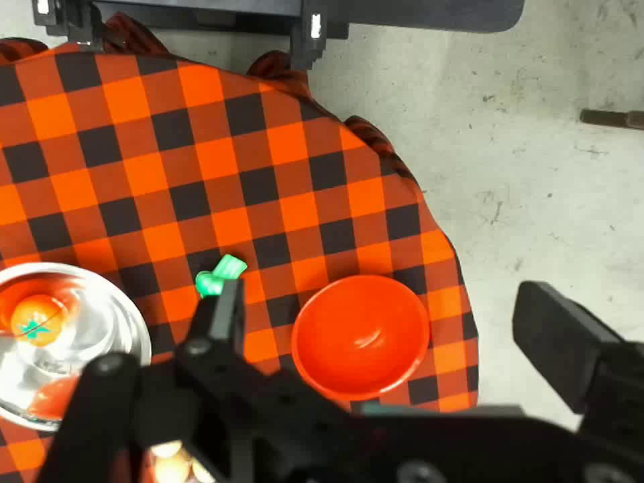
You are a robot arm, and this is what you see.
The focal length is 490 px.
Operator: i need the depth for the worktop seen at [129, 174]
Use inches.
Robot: approximately 20.9 inches
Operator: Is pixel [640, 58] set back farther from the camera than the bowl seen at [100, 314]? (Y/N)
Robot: Y
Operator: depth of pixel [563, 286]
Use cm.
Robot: approximately 142.3 centimeters
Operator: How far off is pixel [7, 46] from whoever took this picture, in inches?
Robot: approximately 26.3 inches
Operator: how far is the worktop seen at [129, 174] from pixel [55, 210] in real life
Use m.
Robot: approximately 0.094 meters
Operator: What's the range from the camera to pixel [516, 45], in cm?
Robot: approximately 120.7 centimeters
